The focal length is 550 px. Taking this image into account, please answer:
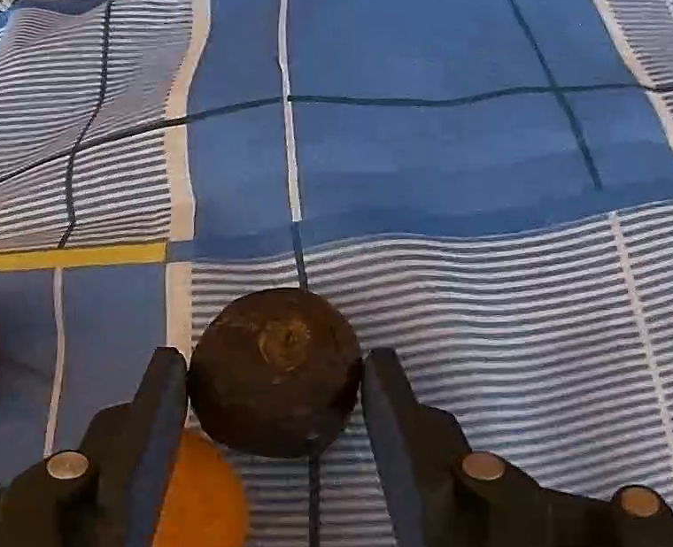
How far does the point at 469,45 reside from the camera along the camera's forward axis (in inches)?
6.99

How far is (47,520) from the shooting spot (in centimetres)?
6.2

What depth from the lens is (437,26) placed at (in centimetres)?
18.2

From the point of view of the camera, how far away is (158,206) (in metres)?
0.160

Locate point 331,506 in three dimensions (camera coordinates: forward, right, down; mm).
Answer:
(123, 0, 56)

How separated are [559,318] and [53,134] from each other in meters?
0.185

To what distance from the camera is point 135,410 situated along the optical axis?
9.0cm

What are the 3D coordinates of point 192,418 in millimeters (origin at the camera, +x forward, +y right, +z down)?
(131, -35, 37)

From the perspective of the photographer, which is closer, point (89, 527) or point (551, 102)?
point (89, 527)

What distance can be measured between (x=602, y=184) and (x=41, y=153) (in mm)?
196

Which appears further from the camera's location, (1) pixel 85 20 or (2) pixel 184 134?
(1) pixel 85 20

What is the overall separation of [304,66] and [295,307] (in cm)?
9.1

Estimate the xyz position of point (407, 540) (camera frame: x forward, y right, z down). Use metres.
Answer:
(0.077, 0.012, 0.042)

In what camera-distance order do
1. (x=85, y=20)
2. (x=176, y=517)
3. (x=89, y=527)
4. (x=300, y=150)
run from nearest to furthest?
(x=89, y=527) → (x=176, y=517) → (x=300, y=150) → (x=85, y=20)

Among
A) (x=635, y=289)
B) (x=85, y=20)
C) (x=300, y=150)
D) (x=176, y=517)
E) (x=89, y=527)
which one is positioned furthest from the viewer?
(x=85, y=20)

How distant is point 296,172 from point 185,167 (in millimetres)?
36

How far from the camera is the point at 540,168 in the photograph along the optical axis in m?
0.155

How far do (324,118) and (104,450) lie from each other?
120 mm

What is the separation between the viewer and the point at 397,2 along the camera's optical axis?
18.8cm

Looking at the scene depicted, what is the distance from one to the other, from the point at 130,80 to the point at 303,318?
0.418ft

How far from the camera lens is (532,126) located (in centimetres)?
16.2

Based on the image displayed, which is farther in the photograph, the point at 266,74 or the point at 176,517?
the point at 266,74

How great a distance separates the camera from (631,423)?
0.121 metres
